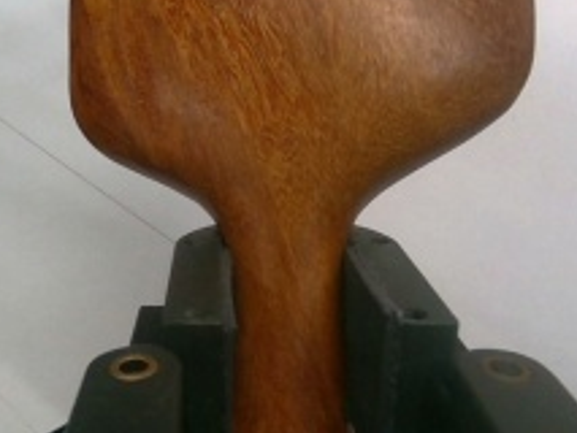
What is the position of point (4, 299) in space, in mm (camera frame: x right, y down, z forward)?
(-120, 35, 237)

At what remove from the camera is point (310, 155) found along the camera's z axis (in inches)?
3.35

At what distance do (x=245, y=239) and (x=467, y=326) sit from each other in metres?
0.161

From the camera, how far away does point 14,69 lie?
327 millimetres

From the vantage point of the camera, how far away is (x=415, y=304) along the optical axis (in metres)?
0.077

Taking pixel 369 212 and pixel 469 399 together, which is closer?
pixel 469 399

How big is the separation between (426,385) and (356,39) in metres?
0.047

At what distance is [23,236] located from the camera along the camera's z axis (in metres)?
0.256

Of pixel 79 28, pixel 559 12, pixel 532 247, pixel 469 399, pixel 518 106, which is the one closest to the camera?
pixel 469 399

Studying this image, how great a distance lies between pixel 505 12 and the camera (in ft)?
0.293

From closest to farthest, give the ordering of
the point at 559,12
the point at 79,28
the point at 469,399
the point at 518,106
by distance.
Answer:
the point at 469,399 < the point at 79,28 < the point at 518,106 < the point at 559,12

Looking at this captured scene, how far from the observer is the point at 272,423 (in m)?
0.082

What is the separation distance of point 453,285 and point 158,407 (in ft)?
0.628

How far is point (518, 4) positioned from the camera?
0.091 metres

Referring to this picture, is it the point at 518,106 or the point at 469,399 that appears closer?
the point at 469,399

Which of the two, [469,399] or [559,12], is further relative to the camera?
[559,12]

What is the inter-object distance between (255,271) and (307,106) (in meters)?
0.025

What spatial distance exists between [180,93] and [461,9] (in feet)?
0.135

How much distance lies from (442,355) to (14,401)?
19.0 centimetres

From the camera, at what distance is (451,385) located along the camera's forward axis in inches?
2.80

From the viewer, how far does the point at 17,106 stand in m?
0.307

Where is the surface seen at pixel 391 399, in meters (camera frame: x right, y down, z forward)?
(0.013, 0.023, 0.075)

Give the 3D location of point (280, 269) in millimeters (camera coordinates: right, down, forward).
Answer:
(-1, 8, 86)
